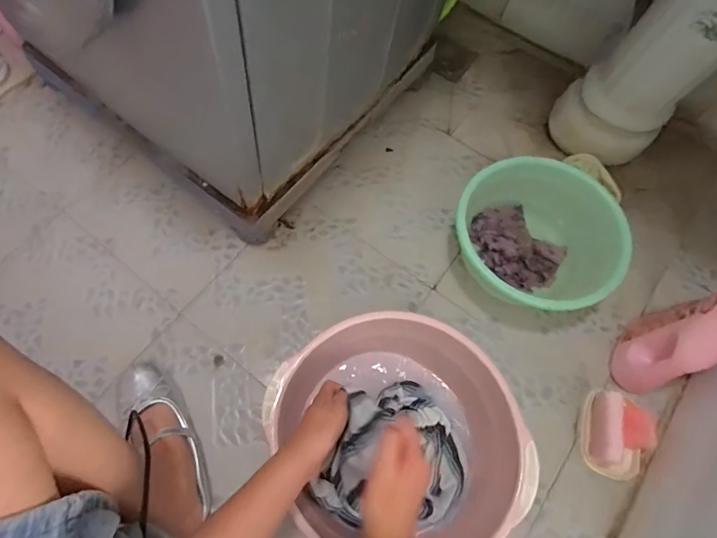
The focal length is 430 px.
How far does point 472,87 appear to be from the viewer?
3.113 feet

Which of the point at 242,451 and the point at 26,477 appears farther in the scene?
the point at 242,451

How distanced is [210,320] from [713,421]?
746 mm

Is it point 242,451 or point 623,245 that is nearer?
point 242,451

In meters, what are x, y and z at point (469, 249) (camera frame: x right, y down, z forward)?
(0.172, -0.031, 0.691)

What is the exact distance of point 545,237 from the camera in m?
0.79

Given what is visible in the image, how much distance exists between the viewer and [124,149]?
0.77 m

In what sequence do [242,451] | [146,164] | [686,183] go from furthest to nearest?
[686,183] → [146,164] → [242,451]

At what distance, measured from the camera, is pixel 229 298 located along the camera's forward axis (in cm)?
71.3

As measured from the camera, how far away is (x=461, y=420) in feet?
2.13

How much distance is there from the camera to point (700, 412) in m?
0.67

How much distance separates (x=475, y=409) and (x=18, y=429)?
0.53 metres

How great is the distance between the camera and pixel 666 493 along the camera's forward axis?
618mm

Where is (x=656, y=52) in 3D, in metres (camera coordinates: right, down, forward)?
(0.446, -0.328, 0.688)

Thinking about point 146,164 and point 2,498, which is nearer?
point 2,498

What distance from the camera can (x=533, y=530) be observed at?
630mm

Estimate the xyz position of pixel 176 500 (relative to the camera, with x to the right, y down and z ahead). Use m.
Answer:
(-0.209, 0.265, 0.471)

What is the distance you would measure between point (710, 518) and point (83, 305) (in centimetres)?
90.5

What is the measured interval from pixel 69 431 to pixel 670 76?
898 millimetres

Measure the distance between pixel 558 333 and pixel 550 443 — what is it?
0.18 m

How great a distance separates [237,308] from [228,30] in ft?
1.46

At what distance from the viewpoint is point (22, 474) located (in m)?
0.25

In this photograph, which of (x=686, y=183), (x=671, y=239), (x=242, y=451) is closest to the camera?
(x=242, y=451)
